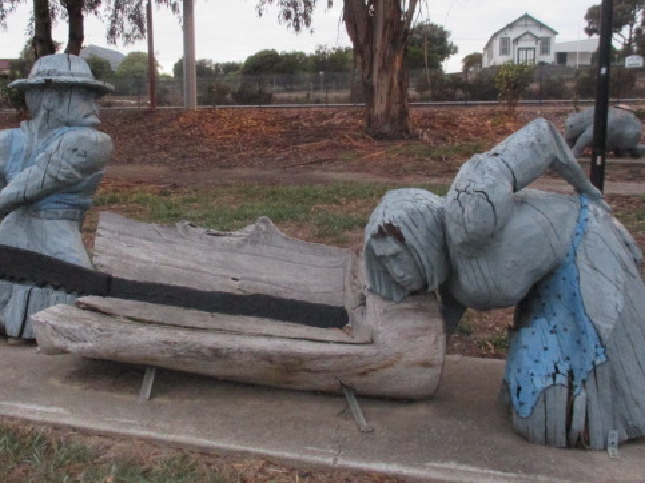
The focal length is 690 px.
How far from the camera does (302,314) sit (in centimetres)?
311

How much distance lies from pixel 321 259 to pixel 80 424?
1.49 meters

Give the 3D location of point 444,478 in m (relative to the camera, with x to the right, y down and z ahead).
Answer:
(0.39, 0.76, 2.23)

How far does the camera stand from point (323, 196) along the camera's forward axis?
841 cm

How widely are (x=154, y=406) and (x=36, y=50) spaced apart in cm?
1226

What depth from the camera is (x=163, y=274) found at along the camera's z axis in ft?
11.5

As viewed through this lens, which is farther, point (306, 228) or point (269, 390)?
point (306, 228)

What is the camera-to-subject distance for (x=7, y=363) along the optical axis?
3235 mm

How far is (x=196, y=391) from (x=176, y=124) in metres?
14.1

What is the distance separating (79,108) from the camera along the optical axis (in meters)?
3.57

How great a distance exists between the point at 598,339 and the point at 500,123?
12978 mm

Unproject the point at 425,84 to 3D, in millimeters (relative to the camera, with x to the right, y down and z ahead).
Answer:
(4134, -6314, 27699)

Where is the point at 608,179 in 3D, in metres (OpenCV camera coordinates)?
(3.84, -0.84, 9.30)

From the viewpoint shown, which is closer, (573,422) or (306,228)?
(573,422)

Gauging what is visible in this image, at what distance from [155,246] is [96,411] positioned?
1.13m

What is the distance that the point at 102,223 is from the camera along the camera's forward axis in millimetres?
3657

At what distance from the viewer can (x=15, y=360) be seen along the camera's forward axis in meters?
3.26

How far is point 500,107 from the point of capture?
16.8 m

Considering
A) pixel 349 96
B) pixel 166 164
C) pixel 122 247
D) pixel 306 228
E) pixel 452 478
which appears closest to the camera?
pixel 452 478

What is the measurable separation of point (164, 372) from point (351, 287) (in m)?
0.95

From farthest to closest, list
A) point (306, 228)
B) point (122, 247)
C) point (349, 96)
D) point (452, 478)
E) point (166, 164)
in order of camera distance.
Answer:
point (349, 96) → point (166, 164) → point (306, 228) → point (122, 247) → point (452, 478)

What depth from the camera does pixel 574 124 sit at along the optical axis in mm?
10180

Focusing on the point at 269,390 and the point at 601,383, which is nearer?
the point at 601,383
